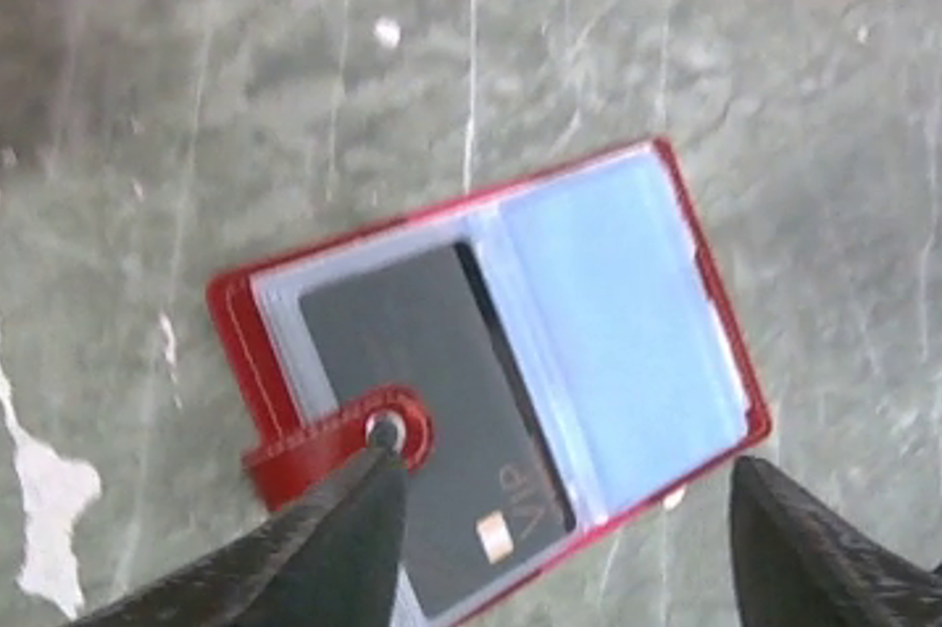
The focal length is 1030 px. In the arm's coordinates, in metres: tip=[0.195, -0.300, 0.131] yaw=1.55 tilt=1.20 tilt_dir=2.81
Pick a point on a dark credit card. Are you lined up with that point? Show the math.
Dark credit card: at (414, 322)
Where the gripper would land if lowered straight down: (263, 517)
Offset right in the picture ≈ 0.030 m
Offset up in the picture ≈ 0.050 m
Picture right, in the arm's axes = (cos(yaw), sin(yaw)) = (cos(1.55), sin(1.55)) = (0.021, 1.000)
Picture up, in the arm's axes = (-sin(yaw), cos(yaw)) = (-1.000, 0.021)
Move = offset right · picture right + offset up · picture up = 0.030 · (0.021, 1.000) + 0.050 · (-1.000, 0.021) = (-0.049, 0.031) m
New position = tip + move = (0.195, -0.300) + (-0.049, 0.031) = (0.146, -0.269) m
Length of the move = √((-0.049)² + 0.031²) = 0.058 m
Lined up (within 0.02 m)? 0.058 ≥ 0.02, so no
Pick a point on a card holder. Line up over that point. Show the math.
Card holder: at (551, 314)
Where the gripper would land if lowered straight down: (263, 517)
Offset right in the picture ≈ 0.074 m
Offset up in the picture ≈ 0.060 m
Picture right, in the arm's axes = (cos(yaw), sin(yaw)) = (cos(1.55), sin(1.55)) = (0.021, 1.000)
Picture up, in the arm's axes = (-sin(yaw), cos(yaw)) = (-1.000, 0.021)
Move = offset right · picture right + offset up · picture up = 0.074 · (0.021, 1.000) + 0.060 · (-1.000, 0.021) = (-0.058, 0.075) m
New position = tip + move = (0.195, -0.300) + (-0.058, 0.075) = (0.137, -0.225) m
Length of the move = √((-0.058)² + 0.075²) = 0.095 m
Lined up before the move (within 0.02 m)? 0.095 ≥ 0.02, so no
